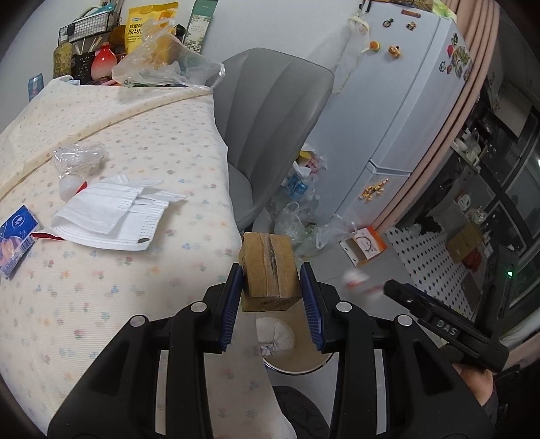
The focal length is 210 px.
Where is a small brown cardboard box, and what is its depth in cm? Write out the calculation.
Position in the image: (268, 270)
Endpoints: (243, 273), (296, 269)
Apparent span = √((296 - 243)² + (273 - 269)²) = 53 px
Physical span ≈ 3.2 cm
Depth = focal length · physical span / apparent span = 210 · 3.2 / 53 = 12.7 cm
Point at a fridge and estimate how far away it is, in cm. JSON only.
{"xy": [405, 101], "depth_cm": 63.0}
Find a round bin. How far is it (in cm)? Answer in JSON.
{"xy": [294, 371], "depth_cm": 37.7}
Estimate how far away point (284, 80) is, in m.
0.580
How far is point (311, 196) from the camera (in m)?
1.129
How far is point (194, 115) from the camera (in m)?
0.344
